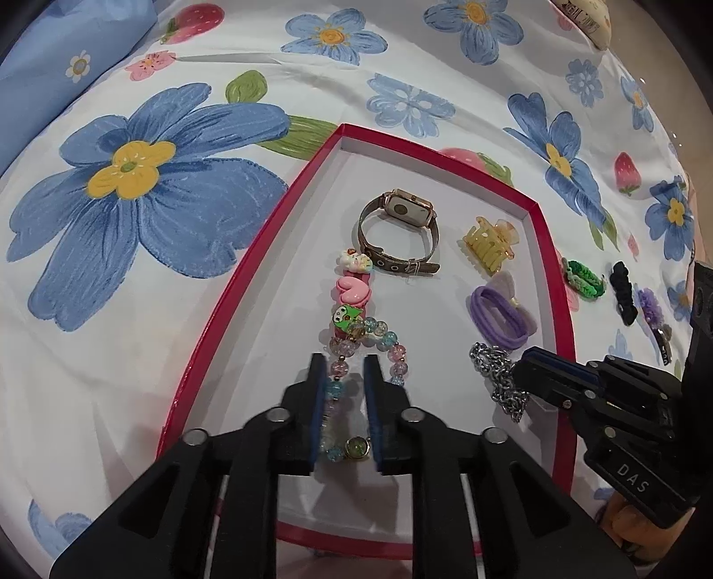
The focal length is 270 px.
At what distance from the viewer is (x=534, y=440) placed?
0.419 feet

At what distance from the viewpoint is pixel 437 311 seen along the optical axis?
16.5 centimetres

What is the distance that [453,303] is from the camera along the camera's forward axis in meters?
0.170

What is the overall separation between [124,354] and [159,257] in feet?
0.191

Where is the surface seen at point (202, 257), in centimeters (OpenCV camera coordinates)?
(-7.9, -2.1, 14.0)

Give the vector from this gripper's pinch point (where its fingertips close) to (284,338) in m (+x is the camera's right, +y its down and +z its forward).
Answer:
(-0.030, -0.012, 0.006)

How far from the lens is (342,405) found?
0.412ft

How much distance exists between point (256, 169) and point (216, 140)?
5.5 cm

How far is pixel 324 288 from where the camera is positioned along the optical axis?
155 mm

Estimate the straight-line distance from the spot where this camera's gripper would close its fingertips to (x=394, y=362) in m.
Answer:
0.030

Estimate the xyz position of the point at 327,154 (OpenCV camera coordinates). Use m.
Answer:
(-0.013, -0.113, 0.203)

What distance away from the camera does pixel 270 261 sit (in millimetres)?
152

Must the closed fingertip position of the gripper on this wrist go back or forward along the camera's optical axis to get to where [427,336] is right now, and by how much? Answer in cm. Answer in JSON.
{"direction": "forward", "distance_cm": 2.4}

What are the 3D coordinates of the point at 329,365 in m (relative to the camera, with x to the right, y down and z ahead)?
(-0.007, 0.036, 0.135)

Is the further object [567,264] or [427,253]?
[567,264]

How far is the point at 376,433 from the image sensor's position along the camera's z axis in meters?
0.075

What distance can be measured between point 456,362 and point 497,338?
3.4cm

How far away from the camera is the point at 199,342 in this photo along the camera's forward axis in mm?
104

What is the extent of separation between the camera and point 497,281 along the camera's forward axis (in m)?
0.164

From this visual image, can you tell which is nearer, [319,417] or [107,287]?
[319,417]

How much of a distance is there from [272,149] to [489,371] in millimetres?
224

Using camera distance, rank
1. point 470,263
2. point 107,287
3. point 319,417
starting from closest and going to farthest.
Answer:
point 319,417
point 107,287
point 470,263

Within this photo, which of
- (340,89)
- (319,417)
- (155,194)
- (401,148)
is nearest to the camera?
(319,417)

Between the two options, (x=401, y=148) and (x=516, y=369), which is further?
(x=401, y=148)

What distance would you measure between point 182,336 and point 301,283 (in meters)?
0.071

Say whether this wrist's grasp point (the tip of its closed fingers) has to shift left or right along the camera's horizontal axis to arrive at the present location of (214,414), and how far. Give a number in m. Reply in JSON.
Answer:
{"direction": "left", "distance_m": 0.060}

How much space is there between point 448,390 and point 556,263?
0.475ft
